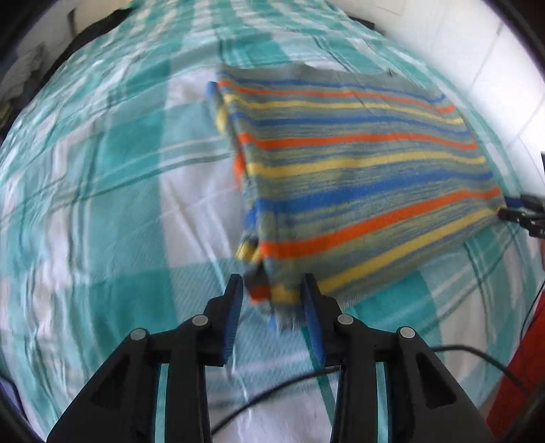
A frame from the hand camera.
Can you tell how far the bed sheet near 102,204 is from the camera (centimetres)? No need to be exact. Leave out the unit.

13

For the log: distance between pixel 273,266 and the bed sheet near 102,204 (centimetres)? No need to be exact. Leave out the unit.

15

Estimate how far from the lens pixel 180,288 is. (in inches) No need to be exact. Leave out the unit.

5

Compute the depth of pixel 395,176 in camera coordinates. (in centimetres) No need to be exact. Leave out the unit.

16

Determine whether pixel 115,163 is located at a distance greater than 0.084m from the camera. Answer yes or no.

yes

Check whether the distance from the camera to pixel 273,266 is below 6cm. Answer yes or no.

no

